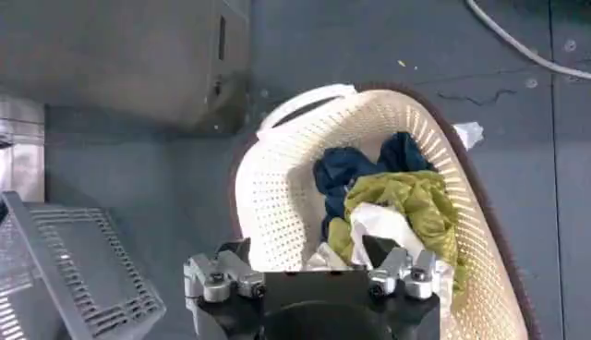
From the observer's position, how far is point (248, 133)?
20.62 inches

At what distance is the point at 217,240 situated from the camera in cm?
53.7
